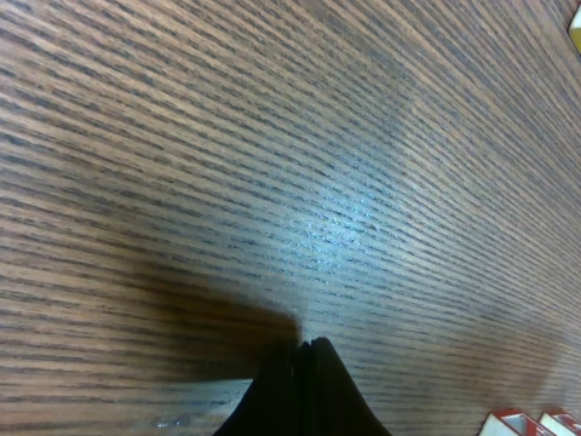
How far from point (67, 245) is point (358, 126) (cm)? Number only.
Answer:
6
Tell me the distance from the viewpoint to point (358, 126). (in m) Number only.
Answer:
0.09
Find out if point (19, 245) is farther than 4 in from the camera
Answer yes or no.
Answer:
No
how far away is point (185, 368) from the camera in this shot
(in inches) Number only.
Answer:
3
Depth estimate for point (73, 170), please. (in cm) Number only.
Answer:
6
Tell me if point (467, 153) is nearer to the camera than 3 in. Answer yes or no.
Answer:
No
